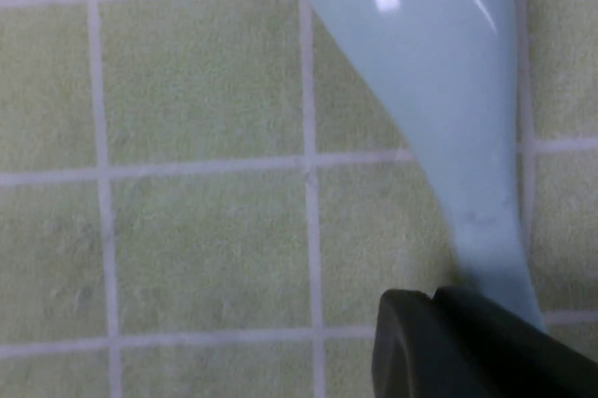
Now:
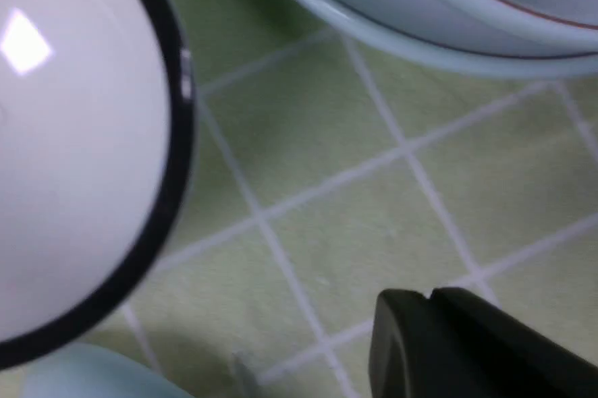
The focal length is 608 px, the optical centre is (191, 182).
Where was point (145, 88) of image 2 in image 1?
out of view
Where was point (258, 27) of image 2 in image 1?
out of view
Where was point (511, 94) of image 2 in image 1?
out of view
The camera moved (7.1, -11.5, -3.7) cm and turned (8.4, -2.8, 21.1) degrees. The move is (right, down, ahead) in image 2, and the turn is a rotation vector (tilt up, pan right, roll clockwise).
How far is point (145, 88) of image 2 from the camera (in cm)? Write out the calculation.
Same point in image 1: out of view, so can't triangulate
Estimated depth ≈ 13.4 cm
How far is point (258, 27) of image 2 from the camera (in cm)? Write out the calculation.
Same point in image 1: out of view, so can't triangulate
Estimated depth ≈ 17.9 cm
